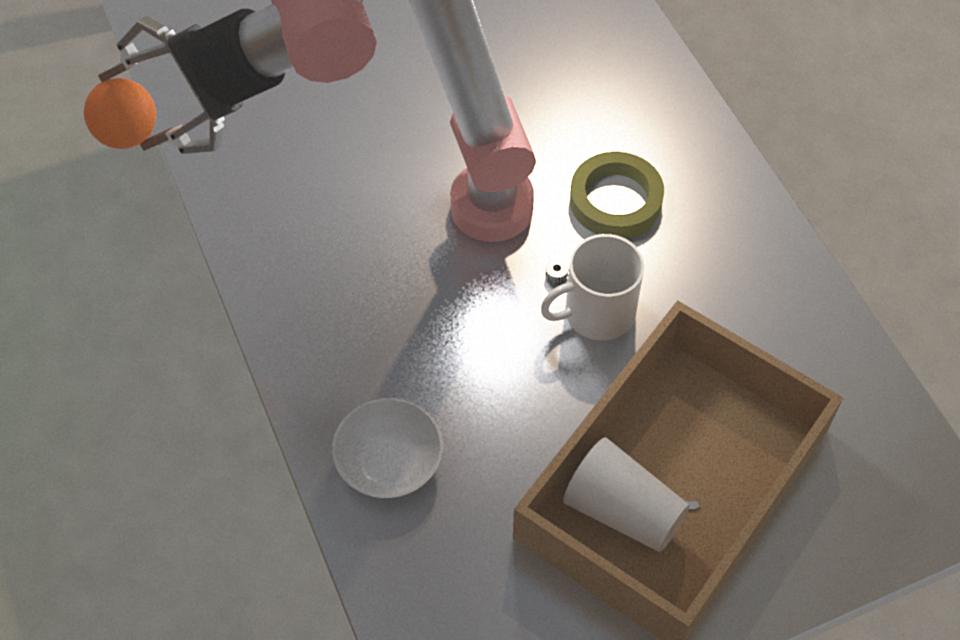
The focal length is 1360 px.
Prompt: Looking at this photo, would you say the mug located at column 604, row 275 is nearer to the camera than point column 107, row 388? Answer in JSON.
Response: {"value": true}

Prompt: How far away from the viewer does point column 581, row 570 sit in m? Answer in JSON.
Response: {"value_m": 1.33}

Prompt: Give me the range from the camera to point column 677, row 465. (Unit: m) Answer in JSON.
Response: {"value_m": 1.43}

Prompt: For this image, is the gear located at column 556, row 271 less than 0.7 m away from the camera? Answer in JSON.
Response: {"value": false}

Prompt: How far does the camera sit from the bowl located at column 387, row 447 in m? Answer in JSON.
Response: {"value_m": 1.44}

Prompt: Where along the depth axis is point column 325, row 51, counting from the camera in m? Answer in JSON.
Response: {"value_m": 1.14}

